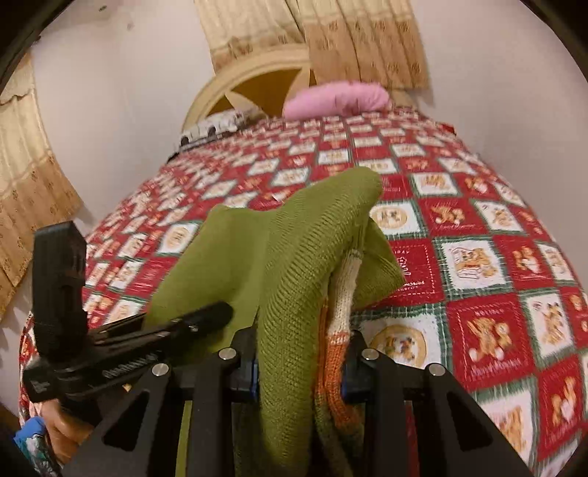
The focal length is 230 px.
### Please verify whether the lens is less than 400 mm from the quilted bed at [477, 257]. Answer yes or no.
yes

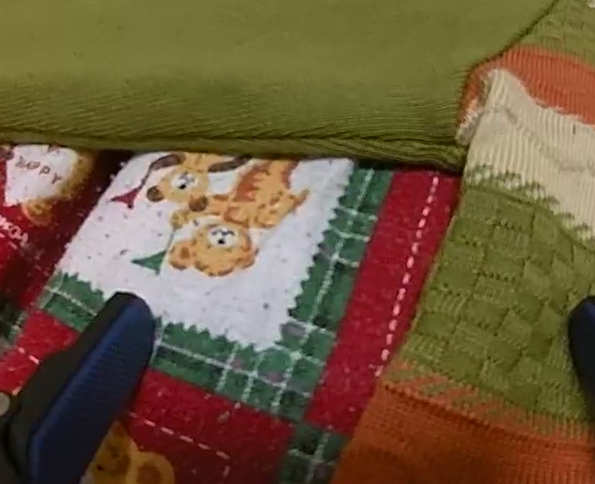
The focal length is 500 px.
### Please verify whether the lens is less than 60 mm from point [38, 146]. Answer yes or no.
no

